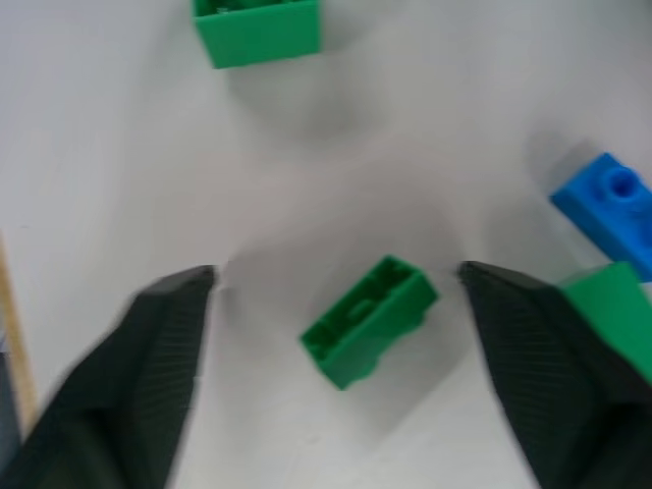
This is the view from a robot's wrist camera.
If a line-scan sensor read this frame column by column starting from the left edge, which would it capture first, the blue block at [605, 199] or the slimmer green block at [385, 306]?
The slimmer green block.
Should a rope on the blue block at [605, 199] be pulled rightwards to centre it in the frame?
No.
